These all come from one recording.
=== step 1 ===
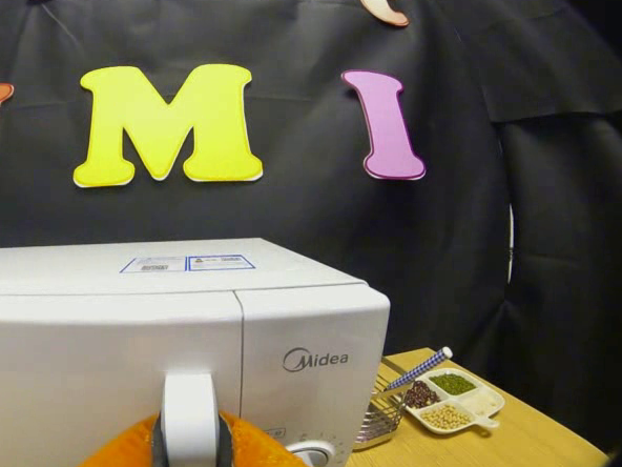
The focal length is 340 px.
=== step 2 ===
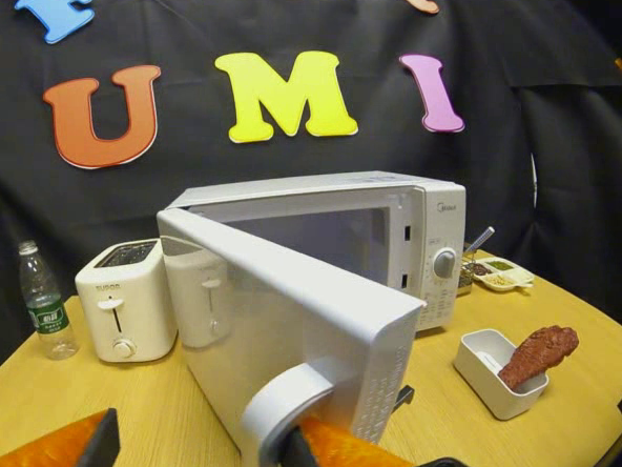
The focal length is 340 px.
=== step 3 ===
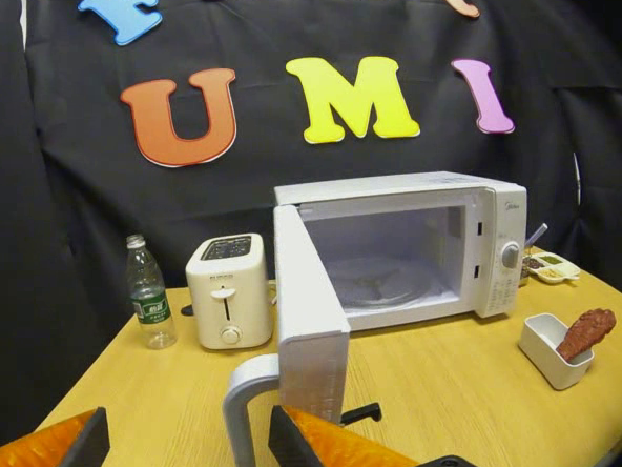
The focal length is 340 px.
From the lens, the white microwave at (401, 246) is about 70 centimeters away.
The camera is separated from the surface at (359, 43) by 85 centimeters.
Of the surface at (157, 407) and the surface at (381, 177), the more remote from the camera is the surface at (381, 177).
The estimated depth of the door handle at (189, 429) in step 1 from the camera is 10 centimeters.
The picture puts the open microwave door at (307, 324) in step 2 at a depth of 13 centimeters.
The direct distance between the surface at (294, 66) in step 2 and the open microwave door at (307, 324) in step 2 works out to 87 centimeters.
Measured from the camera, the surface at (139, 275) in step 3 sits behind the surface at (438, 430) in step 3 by 16 centimeters.
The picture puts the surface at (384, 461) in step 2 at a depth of 9 centimeters.
